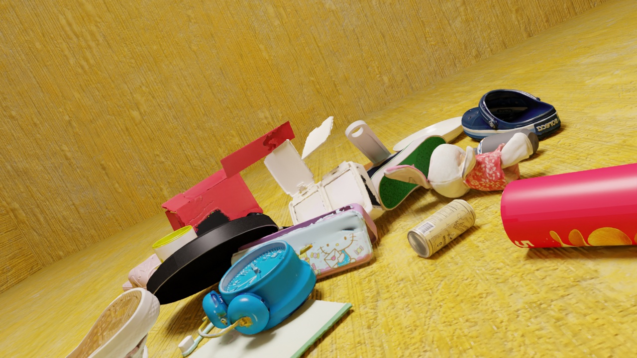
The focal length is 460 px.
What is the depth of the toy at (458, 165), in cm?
66.3
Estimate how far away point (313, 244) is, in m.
0.615
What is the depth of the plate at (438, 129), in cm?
107.8
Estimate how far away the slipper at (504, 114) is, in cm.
85.6
